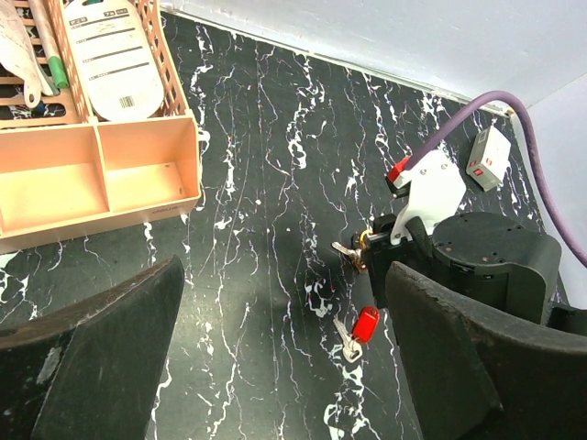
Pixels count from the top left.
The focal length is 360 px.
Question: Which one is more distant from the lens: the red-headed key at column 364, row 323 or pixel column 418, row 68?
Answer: Farther: pixel column 418, row 68

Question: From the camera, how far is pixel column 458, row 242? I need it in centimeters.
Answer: 23.0 cm or so.

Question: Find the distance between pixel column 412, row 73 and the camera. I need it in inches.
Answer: 25.6 in.

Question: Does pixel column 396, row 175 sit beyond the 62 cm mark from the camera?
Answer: no

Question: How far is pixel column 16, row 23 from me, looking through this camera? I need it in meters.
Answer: It's 0.338 m away.

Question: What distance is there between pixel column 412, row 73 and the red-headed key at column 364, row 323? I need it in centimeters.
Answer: Looks like 47.0 cm.

